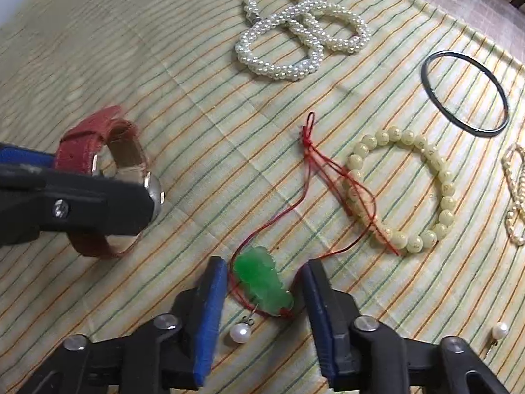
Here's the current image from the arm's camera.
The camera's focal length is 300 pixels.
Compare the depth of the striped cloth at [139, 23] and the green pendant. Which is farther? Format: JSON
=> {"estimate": "striped cloth"}
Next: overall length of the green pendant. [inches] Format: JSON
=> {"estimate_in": 1.2}
